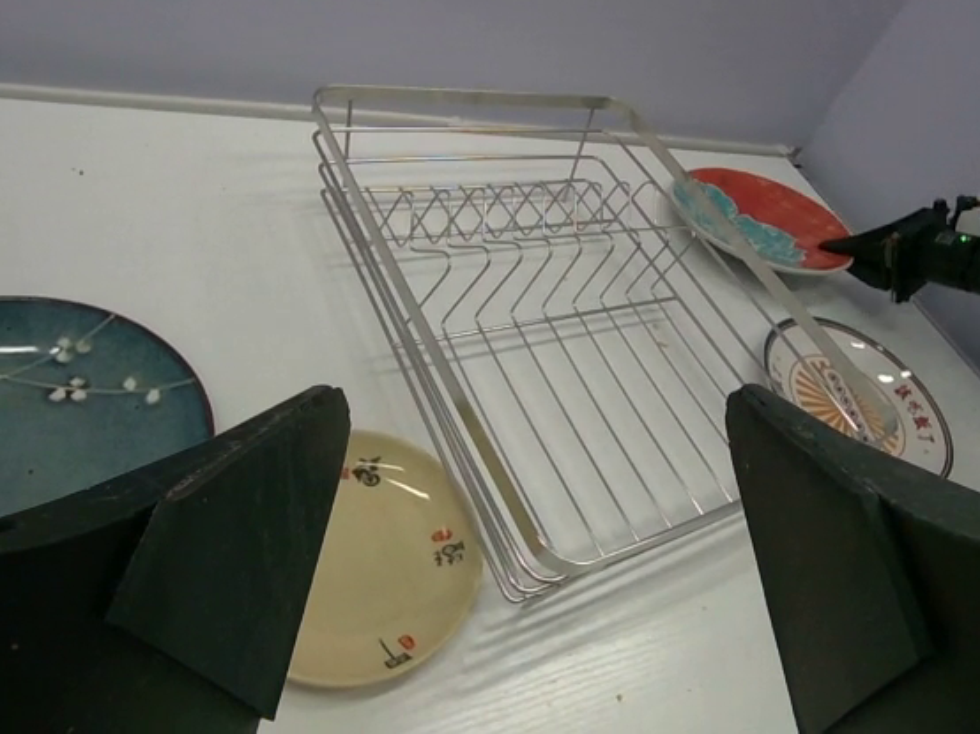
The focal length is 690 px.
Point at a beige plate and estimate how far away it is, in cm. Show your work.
Pixel: (395, 584)
Endpoints: (369, 684), (429, 456)
Span in pixels = sqrt((429 - 369)^2 + (684 - 456)^2) = 236 px
Actual span ≈ 14.0 cm
Depth = focal length * actual span / span in pixels = 690 * 14.0 / 236 = 40.9 cm
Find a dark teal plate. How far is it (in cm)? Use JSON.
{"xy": [96, 398], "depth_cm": 39.5}
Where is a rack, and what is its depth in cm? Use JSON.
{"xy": [572, 336], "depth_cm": 59.0}
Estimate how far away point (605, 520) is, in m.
0.480
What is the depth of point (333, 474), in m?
0.142
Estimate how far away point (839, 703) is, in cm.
9.2
